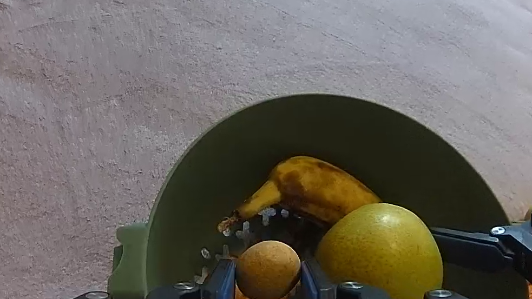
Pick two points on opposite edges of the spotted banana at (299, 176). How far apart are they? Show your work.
Actual size ~ 3.4 cm
Opposite edges: (299, 155), (300, 213)
Apparent size = sqrt((300 - 299)**2 + (213 - 155)**2) = 58 px
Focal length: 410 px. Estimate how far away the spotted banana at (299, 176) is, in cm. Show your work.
Depth = focal length * actual size / apparent size = 410 * 3.4 / 58 = 24.0 cm
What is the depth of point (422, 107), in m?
0.368
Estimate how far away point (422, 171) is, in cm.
24.0
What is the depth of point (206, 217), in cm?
20.8
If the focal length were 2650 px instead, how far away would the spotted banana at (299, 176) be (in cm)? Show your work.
Depth = focal length * actual size / apparent size = 2650 * 3.4 / 58 = 155.3 cm
